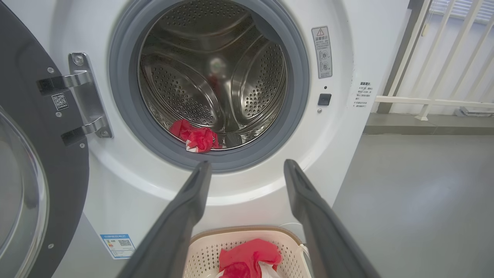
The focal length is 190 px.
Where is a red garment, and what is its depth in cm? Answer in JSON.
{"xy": [241, 259], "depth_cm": 42.1}
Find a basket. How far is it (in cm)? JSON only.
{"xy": [210, 241], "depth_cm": 48.9}
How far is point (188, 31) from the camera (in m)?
0.572
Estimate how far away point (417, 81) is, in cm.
138.3
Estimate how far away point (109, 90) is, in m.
0.310
